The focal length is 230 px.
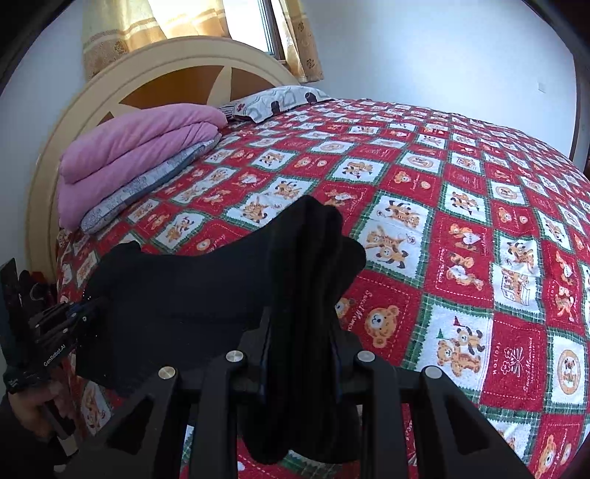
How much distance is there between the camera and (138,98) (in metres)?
0.58

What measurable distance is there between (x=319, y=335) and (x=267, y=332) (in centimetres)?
2.1

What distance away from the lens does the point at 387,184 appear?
1.047 feet

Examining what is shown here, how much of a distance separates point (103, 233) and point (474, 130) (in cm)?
118.3

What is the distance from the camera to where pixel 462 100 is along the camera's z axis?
1159 millimetres

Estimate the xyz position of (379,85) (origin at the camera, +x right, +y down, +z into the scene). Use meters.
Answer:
(0.721, -1.473, 1.485)

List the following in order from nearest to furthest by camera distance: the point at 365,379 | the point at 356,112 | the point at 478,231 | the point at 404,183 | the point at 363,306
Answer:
the point at 365,379, the point at 363,306, the point at 478,231, the point at 404,183, the point at 356,112

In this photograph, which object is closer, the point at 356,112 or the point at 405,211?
the point at 405,211

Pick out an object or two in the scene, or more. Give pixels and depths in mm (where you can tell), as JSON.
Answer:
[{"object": "bed", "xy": [460, 228], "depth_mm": 241}, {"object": "cream headboard", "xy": [155, 66]}]

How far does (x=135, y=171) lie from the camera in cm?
43.8

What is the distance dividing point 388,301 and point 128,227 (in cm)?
47.7

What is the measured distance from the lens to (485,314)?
0.16m

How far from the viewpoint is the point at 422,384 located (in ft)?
0.19

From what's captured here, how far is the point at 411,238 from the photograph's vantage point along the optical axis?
0.24 meters

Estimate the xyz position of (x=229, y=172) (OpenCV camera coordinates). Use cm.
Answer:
(-14.3, -16.9, 44.3)

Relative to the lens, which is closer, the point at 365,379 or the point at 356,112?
the point at 365,379

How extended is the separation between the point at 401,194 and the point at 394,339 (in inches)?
8.61

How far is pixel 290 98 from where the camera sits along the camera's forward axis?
859mm
